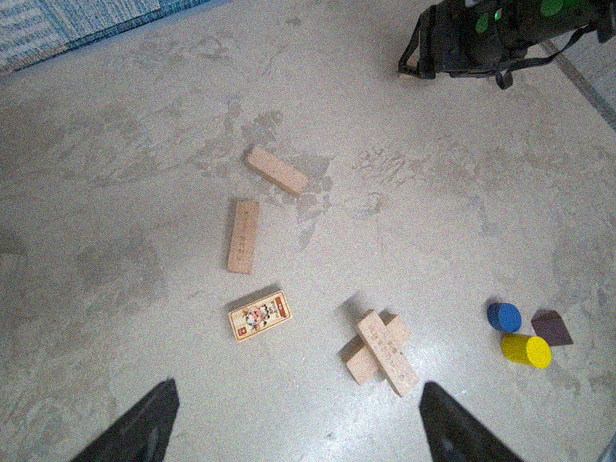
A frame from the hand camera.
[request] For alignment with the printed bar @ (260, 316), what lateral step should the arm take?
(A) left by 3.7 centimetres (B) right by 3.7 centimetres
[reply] (A) left by 3.7 centimetres
